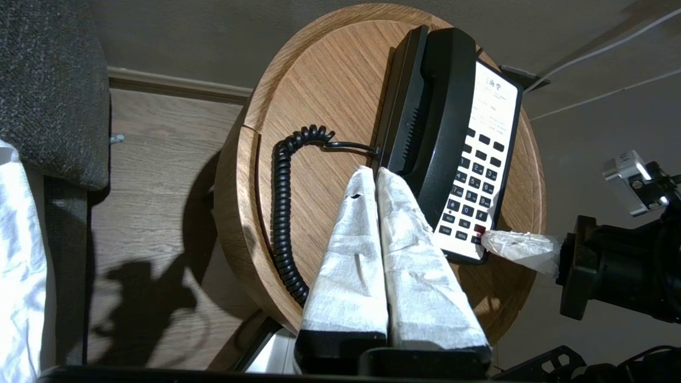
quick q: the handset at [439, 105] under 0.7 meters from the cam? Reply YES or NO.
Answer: YES
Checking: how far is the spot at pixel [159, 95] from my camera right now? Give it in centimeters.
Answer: approximately 81.6 centimeters
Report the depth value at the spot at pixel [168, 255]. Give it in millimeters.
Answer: approximately 809 millimeters
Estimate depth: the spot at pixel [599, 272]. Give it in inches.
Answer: approximately 11.2 inches
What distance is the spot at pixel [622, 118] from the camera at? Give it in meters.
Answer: approximately 0.882 meters
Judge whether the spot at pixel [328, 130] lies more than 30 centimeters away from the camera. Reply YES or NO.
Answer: YES
